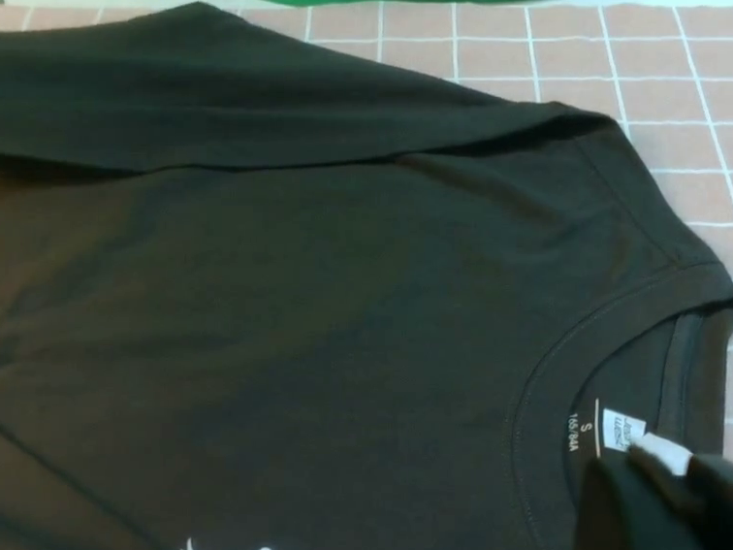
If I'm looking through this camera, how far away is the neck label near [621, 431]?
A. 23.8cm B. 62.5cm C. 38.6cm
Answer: C
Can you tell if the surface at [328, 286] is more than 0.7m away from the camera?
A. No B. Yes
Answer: A
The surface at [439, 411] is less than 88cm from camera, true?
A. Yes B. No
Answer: A
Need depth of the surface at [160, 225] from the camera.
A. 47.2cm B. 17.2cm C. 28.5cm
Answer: A
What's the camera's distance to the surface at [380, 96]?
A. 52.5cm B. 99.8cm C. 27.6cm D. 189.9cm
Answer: A
